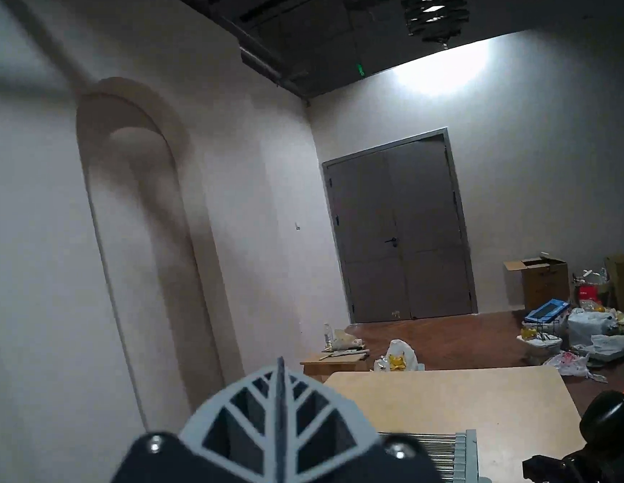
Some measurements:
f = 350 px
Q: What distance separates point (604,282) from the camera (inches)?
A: around 118.7 in
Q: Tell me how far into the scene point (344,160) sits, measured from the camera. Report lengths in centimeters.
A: around 459.5 cm
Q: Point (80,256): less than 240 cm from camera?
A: yes
